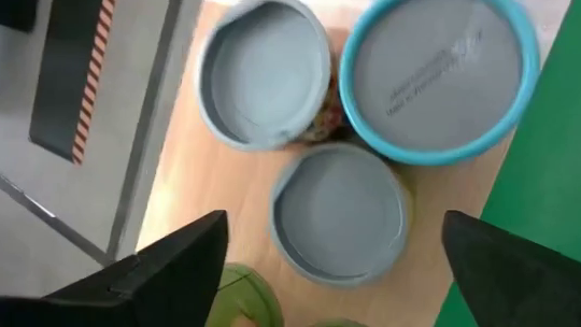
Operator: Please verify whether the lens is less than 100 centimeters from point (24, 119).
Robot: No.
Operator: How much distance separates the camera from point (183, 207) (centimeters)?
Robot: About 23.3 centimeters.
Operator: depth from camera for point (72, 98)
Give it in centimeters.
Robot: Looks like 184.9 centimeters.
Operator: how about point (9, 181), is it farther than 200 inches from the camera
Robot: No.
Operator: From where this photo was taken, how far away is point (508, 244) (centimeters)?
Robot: About 7.7 centimeters from the camera.
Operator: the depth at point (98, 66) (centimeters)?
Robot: It's roughly 175.7 centimeters from the lens.
